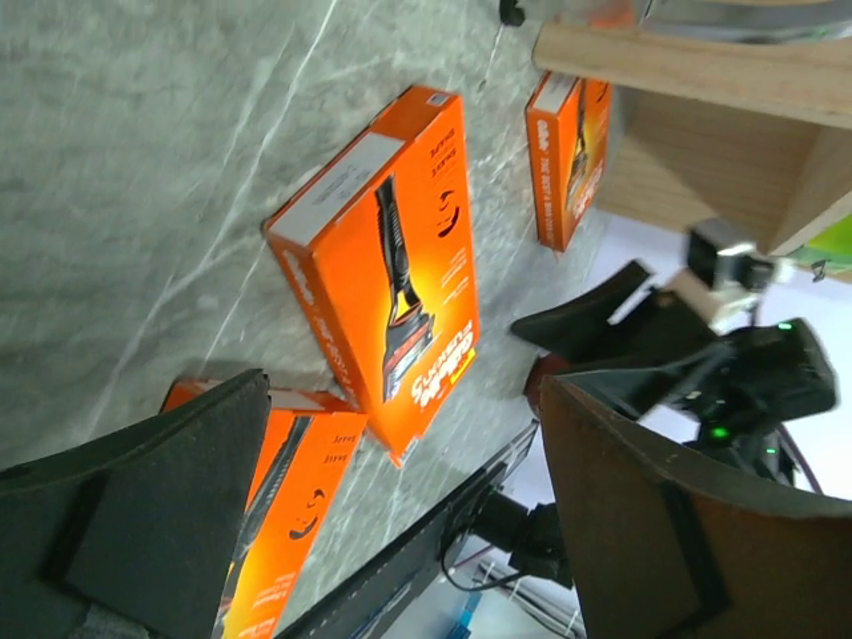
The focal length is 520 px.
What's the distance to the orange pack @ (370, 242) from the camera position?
Estimated at 19.9 centimetres.
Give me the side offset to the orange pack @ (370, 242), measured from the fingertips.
1.5 centimetres to the left to line up with the orange pack @ (370, 242).
